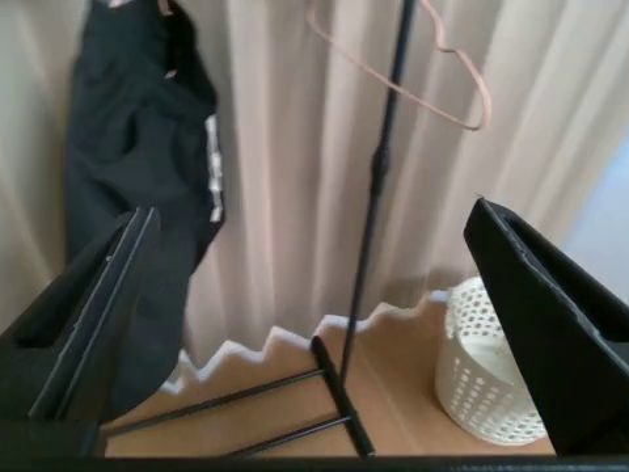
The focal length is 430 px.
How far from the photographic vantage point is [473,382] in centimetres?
108.5

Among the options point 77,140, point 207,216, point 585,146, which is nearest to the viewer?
point 77,140

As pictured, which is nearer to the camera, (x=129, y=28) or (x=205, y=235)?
(x=129, y=28)

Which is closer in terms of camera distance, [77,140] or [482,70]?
[77,140]

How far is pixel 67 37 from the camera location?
62.6 cm

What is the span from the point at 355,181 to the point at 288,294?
425mm

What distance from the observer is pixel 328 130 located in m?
0.928

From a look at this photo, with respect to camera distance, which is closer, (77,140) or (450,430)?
(77,140)

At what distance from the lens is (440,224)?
1.280 m

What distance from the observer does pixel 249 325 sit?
1285 mm

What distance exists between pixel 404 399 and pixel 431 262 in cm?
42.8

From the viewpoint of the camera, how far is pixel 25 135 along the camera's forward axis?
69.3 centimetres

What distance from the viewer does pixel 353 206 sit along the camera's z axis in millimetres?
1143

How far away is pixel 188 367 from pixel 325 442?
1.563 ft

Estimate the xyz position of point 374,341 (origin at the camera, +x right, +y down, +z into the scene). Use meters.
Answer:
(0.198, 0.359, 1.476)

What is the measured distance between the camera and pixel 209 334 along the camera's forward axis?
1269 millimetres

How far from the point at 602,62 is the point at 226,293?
3.576 feet

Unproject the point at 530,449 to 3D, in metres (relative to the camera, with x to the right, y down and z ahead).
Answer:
(0.588, 0.585, 1.217)

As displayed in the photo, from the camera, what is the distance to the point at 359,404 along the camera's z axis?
4.255 ft

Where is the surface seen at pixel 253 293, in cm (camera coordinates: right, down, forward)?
(-17.2, 15.8, 118.0)

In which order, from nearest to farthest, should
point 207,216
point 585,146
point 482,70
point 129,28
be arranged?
point 129,28 → point 207,216 → point 482,70 → point 585,146

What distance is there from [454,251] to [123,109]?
1.144 m

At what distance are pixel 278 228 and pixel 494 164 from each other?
0.600 metres
